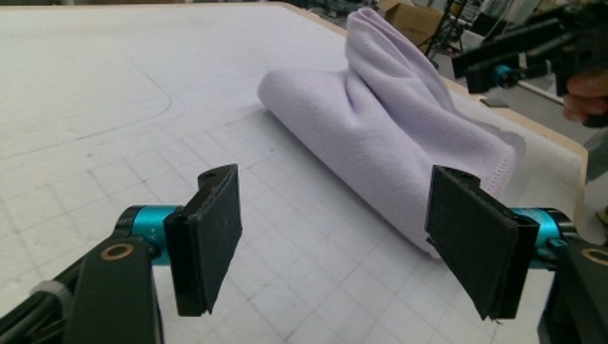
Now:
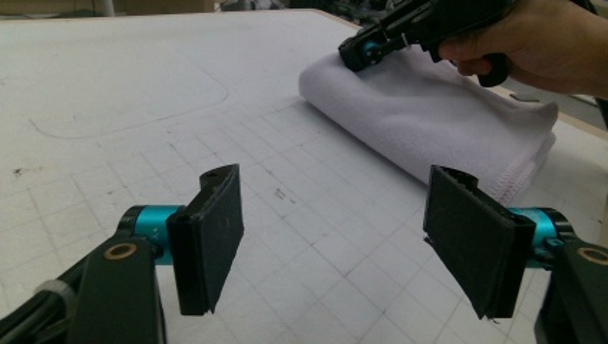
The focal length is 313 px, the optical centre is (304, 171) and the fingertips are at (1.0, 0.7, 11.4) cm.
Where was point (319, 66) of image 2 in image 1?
[283, 70]
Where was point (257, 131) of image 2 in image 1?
[200, 150]
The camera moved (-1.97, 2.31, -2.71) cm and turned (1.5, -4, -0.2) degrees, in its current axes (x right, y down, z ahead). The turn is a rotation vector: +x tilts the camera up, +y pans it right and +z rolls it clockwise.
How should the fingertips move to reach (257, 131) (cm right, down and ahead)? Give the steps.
Match in image 1: (200, 150)
Lens distortion: small
Without the rotation = (200, 150) rotated by (-1.5, 4, 0.2) degrees = (224, 158)
Parallax in x = 224 - 257 = -33 px
Pixels from centre = 224 - 304 = -80 px
Depth = (focal length * move right - pixels from centre * move ahead) / parallax = (313 * (-1.97) - (-80) * (-2.71)) / (-33) = (-616.61 - 216.8) / (-33) = -833.41 / (-33) = 25.3 cm
Right of the camera = (x - centre x) * depth / focal length = (257 - 304) * 25.3 / 313 = -3.8 cm
Down from the camera = (y - centre y) * depth / focal length = (131 - 171) * 25.3 / 313 = -3.2 cm
From the fingertips = (right, down, depth) - fingertips = (-3.8, -3.2, 25.3) - (1.0, 0.7, 11.4) = (-4.8, -3.9, 13.9) cm
Is that point where the fingertips would close? no
